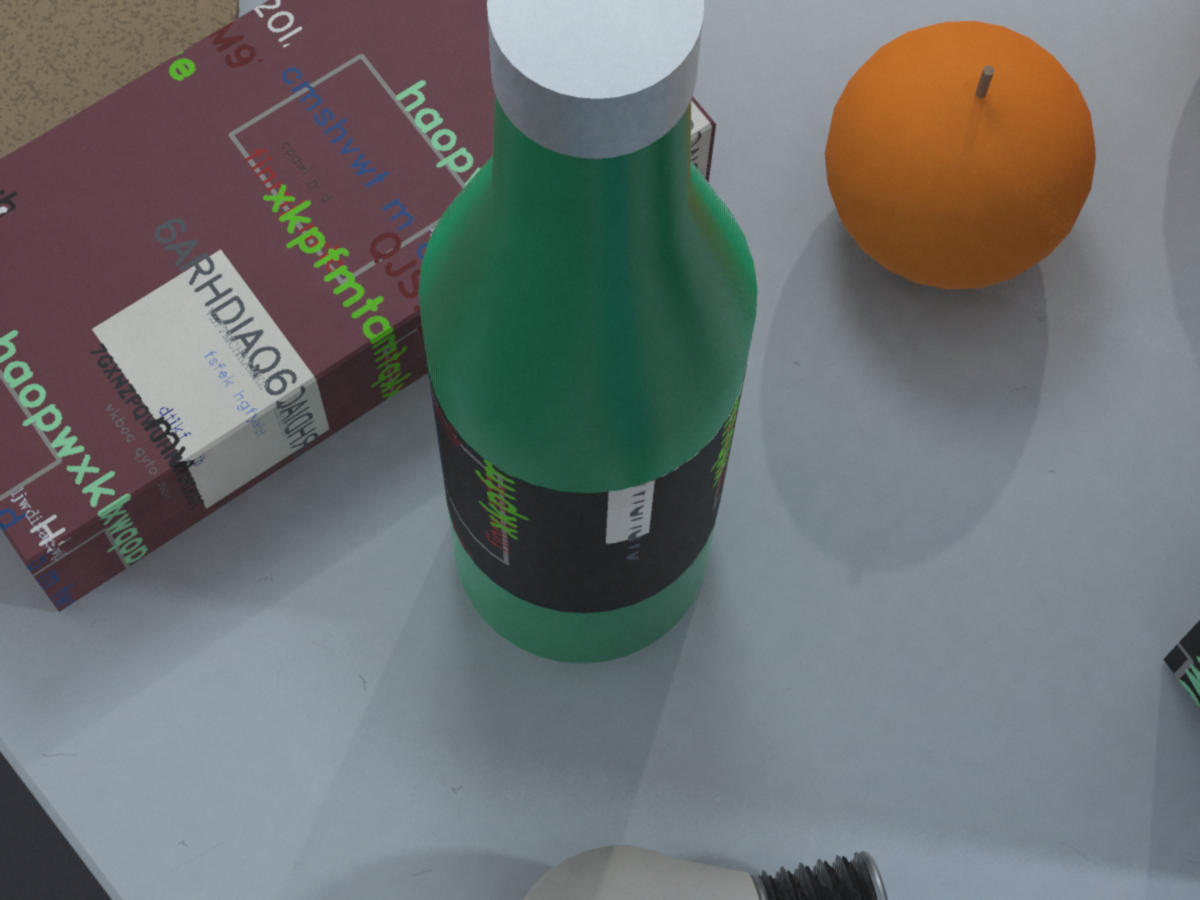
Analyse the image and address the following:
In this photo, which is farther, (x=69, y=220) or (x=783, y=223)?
(x=783, y=223)

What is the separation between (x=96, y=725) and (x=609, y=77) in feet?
0.849

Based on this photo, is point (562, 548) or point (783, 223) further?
point (783, 223)

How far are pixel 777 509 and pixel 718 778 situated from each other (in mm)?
66

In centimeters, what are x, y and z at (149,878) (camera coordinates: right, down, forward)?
(-10.0, 9.5, 49.5)

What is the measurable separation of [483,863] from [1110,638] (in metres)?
0.153

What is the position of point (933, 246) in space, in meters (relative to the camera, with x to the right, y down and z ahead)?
(0.076, -0.046, 0.511)

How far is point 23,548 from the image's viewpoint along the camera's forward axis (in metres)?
0.485

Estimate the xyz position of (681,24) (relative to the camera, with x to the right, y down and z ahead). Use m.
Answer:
(0.011, -0.059, 0.308)

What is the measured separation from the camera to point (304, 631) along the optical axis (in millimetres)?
516

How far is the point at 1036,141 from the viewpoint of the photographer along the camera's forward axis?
503 mm

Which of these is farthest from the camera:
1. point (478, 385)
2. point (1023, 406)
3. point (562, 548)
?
point (1023, 406)

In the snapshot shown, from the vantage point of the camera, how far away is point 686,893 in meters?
0.455

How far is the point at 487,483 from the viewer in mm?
420

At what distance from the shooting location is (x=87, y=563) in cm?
50.3

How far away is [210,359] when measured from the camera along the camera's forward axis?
19.73 inches

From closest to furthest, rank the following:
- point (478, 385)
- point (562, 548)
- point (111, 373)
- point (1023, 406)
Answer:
point (478, 385), point (562, 548), point (111, 373), point (1023, 406)

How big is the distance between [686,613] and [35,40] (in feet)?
0.724

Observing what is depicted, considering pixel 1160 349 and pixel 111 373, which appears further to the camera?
pixel 1160 349

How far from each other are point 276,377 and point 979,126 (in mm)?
167

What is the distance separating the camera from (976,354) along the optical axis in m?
0.544

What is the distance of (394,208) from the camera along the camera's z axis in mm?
516

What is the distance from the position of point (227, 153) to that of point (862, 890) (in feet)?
0.724
